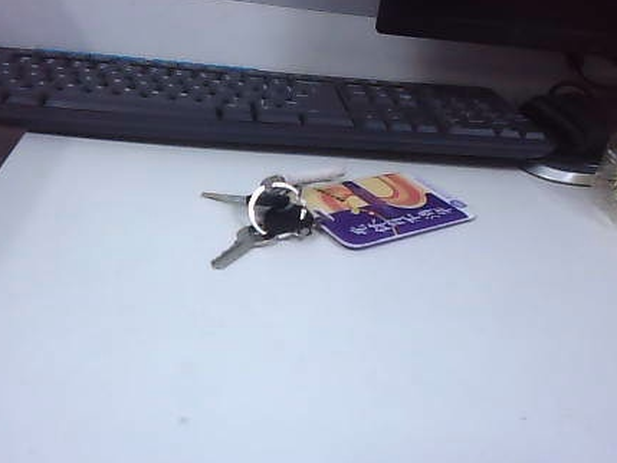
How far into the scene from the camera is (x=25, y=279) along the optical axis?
30.0cm

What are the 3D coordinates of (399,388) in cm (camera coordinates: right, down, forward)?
(3.8, 6.6, 27.1)

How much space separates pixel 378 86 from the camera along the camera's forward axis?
0.560 meters

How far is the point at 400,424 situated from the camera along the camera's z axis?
25.2 centimetres

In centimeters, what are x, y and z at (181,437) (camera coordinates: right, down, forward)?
(-4.6, 7.5, 23.1)

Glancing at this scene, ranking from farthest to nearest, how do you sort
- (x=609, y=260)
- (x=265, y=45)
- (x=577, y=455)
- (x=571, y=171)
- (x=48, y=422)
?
(x=265, y=45) > (x=571, y=171) > (x=609, y=260) > (x=577, y=455) > (x=48, y=422)

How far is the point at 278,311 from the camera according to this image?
0.306m

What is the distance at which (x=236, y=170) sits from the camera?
435mm

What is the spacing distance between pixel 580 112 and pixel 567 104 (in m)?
0.017

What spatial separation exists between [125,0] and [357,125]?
0.743 ft

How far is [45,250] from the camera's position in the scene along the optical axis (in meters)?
0.323

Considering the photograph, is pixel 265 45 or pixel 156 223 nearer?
pixel 156 223

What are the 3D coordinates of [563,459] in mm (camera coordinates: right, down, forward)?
(98, 88, 248)

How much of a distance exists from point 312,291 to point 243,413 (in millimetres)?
93

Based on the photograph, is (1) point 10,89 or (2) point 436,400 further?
(1) point 10,89

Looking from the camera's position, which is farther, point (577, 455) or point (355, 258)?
point (355, 258)

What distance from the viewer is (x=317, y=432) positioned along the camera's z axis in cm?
24.3

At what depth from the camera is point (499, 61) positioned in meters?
0.591

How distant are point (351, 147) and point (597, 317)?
20.5 centimetres

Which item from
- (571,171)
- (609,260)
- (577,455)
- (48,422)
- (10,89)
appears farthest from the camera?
(571,171)

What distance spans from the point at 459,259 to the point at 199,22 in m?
0.318

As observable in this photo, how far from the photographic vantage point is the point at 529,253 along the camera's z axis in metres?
0.391

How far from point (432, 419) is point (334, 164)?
24.4 cm
